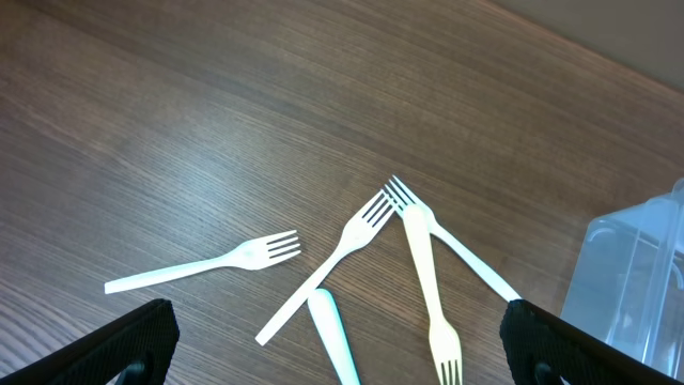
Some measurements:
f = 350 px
Which side of the long fork @ <367, 222>, right or left as the camera sees it, would you poke so that it slides closer to the angled fork @ <260, 252>?
right

Suppose the angled fork @ <260, 252> is dragged straight away from the long fork @ <367, 222>. Which way does it move in the camera's view, left or right?
left

